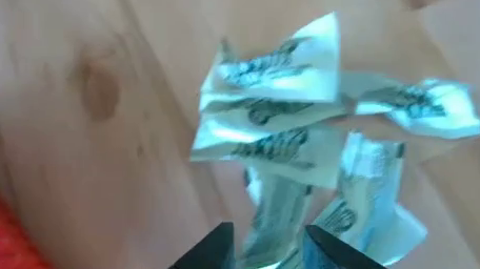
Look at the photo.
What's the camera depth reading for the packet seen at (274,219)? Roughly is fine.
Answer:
13 centimeters
